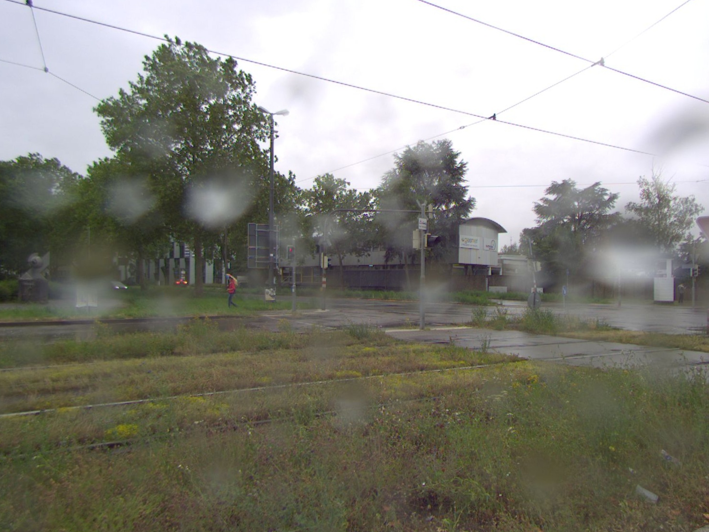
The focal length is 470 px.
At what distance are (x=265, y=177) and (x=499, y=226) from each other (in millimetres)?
40060

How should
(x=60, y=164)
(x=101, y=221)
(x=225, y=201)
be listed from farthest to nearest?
(x=60, y=164) > (x=101, y=221) > (x=225, y=201)

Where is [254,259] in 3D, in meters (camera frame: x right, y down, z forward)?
(-6.05, -0.38, 29.06)

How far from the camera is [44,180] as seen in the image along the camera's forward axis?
217ft

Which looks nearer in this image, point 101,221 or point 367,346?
point 367,346

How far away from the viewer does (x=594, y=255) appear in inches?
2930

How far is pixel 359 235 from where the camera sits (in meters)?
56.1

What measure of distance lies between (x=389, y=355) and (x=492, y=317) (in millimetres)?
7998

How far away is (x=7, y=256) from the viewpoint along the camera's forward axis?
45.4 metres

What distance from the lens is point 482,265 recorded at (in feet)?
216

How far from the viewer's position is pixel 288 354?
867cm

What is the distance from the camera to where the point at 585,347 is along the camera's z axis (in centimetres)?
1017

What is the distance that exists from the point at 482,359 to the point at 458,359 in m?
0.45

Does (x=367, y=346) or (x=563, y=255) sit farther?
(x=563, y=255)

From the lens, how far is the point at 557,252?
49.5m

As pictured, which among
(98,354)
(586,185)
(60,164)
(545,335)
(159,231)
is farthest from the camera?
(586,185)

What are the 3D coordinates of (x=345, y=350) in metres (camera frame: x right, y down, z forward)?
(-0.16, 1.58, 9.18)

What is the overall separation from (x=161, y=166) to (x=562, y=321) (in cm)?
3110

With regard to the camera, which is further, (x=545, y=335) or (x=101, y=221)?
(x=101, y=221)

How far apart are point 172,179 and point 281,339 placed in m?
25.8

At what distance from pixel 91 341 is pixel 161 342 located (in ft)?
3.93

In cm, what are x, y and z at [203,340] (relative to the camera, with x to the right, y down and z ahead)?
(-316, 150, 1000)

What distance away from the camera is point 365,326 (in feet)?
38.9
